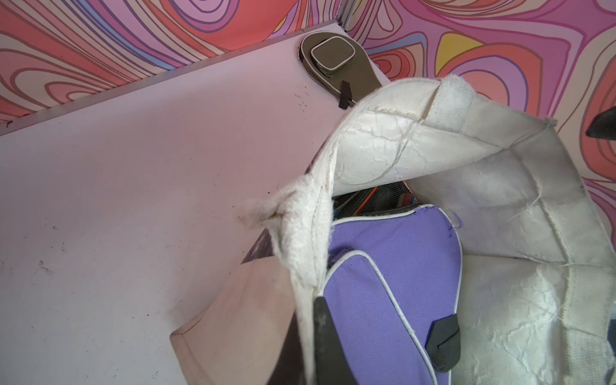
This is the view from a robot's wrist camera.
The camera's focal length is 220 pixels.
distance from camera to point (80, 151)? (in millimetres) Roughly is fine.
About 343 millimeters.
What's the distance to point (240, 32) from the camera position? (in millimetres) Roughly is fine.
That's 515 millimeters.
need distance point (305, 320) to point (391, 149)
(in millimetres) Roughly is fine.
Just about 149 millimeters.
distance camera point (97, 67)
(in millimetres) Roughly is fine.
About 372 millimeters from the camera.
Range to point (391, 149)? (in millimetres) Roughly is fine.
Looks like 183 millimeters.
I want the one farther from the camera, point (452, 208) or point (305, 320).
I'd go with point (452, 208).
